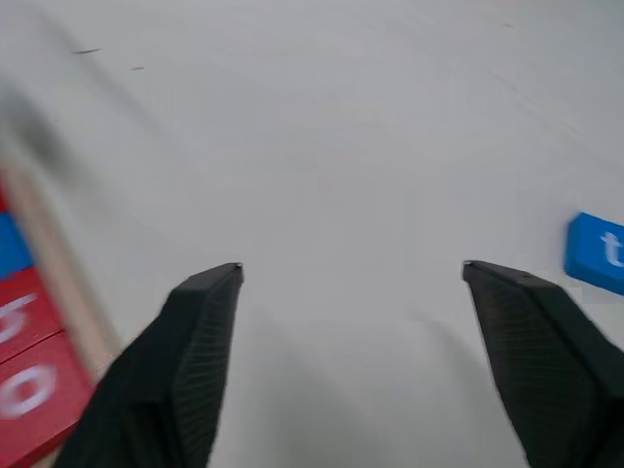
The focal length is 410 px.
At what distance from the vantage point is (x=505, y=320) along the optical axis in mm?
83

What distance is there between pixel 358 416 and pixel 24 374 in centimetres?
10.5

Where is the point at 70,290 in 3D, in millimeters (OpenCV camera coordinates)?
(-90, 21, 149)

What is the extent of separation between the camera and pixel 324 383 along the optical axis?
0.115 m

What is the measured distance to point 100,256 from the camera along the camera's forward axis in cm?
16.1

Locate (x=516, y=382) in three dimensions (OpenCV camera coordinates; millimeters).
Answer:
(40, 29, 78)

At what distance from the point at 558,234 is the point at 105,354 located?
19.9cm

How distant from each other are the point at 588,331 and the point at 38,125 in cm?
23.8

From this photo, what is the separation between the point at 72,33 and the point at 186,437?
27.9 centimetres

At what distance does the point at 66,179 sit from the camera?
7.20 inches

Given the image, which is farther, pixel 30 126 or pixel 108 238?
pixel 30 126

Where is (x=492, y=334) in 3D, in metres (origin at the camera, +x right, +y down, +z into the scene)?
(0.040, 0.022, 0.088)

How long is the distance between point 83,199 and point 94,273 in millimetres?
41

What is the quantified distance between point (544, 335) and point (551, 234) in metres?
0.142

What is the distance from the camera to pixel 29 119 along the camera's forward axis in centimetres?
20.3

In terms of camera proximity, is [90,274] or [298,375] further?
[90,274]

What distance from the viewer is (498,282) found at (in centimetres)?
8.5

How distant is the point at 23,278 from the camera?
145 mm

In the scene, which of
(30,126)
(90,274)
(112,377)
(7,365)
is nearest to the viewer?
(112,377)

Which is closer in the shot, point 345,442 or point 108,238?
point 345,442

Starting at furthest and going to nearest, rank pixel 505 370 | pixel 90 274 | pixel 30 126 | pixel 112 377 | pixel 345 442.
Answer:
pixel 30 126, pixel 90 274, pixel 345 442, pixel 505 370, pixel 112 377

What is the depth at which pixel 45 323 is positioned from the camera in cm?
13.6

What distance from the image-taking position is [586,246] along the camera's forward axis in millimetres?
175
